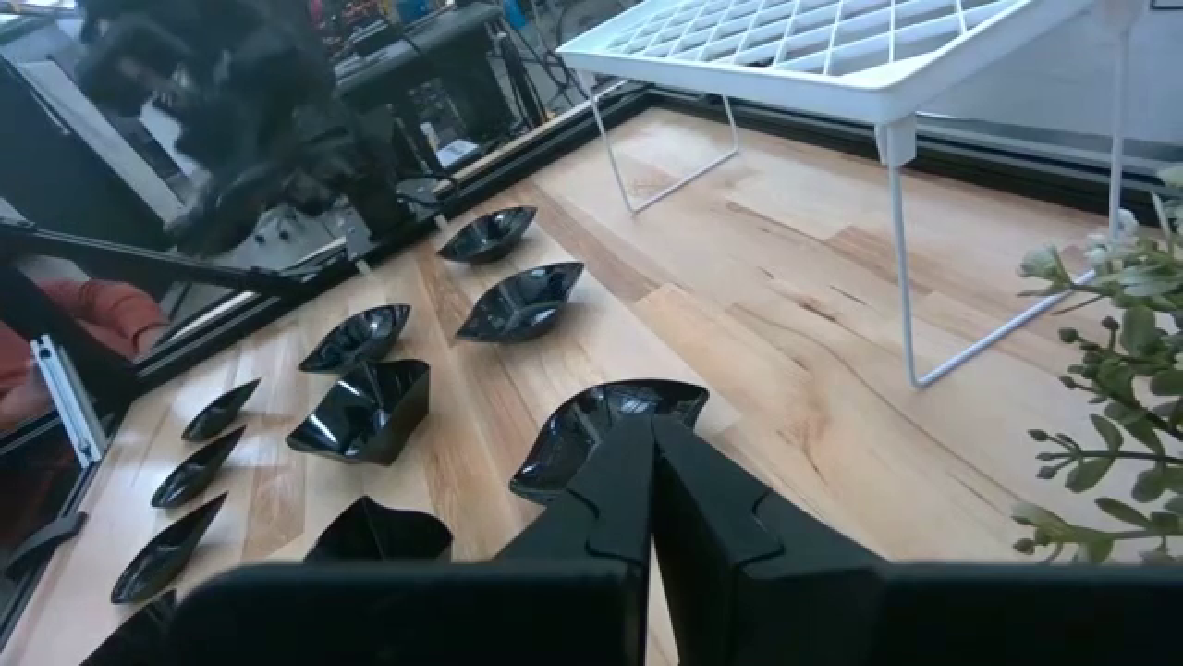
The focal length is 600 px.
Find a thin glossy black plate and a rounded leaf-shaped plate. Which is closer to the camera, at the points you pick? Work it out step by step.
Thin glossy black plate: pixel (520, 306), depth ~ 47.3 cm
Rounded leaf-shaped plate: pixel (363, 335), depth ~ 55.4 cm
Compare the depths: 47.3 < 55.4
Closer to the camera: thin glossy black plate
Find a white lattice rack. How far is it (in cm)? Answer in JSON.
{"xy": [843, 58], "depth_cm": 25.4}
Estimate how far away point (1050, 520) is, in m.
0.13
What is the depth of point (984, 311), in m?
0.31
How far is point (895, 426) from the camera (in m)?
0.28
